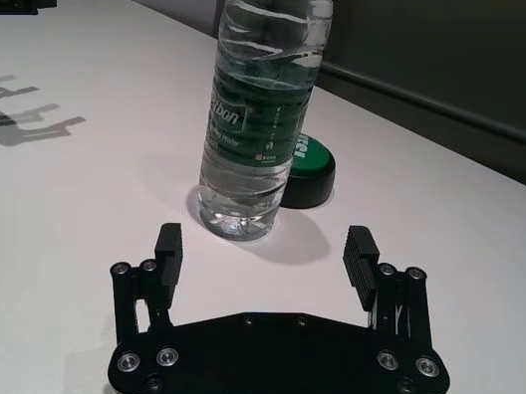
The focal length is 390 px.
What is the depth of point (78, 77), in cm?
46.5
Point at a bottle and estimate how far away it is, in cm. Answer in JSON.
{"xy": [279, 4], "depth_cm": 19.4}
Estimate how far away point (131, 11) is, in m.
0.744
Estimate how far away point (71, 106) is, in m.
0.401
